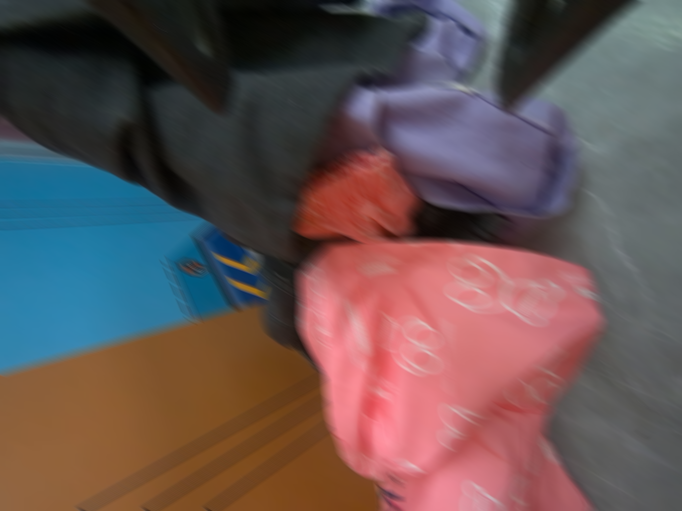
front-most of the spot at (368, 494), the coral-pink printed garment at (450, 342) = coral-pink printed garment at (450, 342)
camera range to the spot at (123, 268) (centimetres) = 58.8
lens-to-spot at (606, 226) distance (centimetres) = 20.1
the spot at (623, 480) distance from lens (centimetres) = 20.8
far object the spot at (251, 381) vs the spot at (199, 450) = spot at (251, 381)
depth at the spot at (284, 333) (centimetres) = 40.0
